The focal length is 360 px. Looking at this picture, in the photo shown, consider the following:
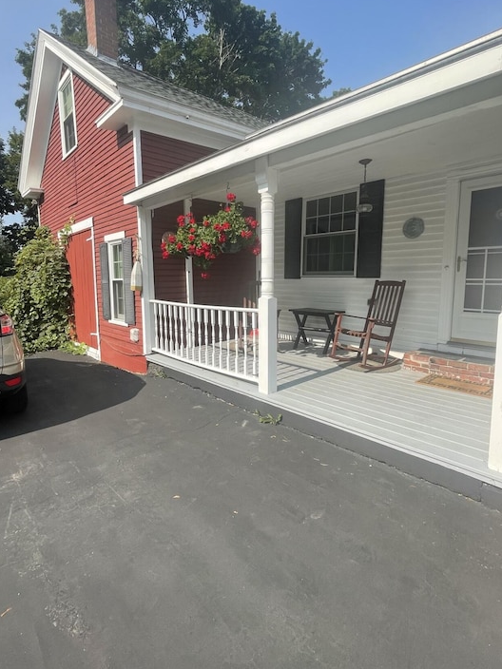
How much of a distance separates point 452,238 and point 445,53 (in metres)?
2.56

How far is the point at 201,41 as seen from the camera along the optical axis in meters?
18.4

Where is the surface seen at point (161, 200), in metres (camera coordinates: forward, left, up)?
(4.73, 1.22, 1.82)

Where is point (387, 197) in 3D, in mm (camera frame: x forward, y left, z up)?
(4806, -1823, 1847)

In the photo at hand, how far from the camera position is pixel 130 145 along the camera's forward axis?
16.7 feet

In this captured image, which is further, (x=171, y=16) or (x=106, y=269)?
(x=171, y=16)

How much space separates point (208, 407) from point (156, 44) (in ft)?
77.0

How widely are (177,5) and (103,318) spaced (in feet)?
73.7

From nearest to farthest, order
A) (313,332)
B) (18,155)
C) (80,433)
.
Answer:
1. (80,433)
2. (313,332)
3. (18,155)

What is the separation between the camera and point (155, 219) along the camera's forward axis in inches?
206

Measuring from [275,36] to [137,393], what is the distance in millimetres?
23797

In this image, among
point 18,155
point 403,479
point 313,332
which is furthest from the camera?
point 18,155

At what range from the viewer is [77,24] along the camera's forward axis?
1932 cm

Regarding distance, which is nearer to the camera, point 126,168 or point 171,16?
point 126,168

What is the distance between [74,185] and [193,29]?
19442mm

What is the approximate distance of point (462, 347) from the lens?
4383mm

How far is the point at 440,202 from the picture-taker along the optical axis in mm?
4380

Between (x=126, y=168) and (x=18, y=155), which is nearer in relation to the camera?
(x=126, y=168)

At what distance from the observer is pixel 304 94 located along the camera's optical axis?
21.7 meters

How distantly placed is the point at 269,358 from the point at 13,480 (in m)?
2.32

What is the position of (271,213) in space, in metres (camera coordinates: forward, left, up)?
(3.39, -0.19, 1.16)

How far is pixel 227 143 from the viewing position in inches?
240

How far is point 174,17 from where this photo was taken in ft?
63.8
